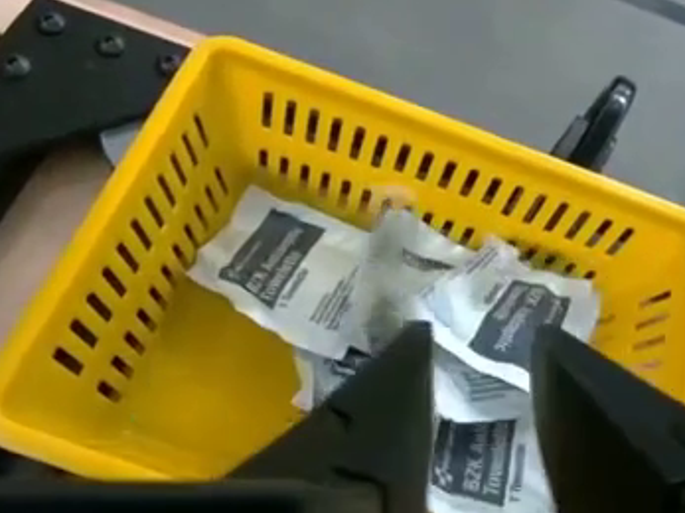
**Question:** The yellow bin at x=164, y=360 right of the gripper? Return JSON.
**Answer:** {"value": false}

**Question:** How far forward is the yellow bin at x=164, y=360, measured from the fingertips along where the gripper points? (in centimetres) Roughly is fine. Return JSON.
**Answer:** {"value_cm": 6}

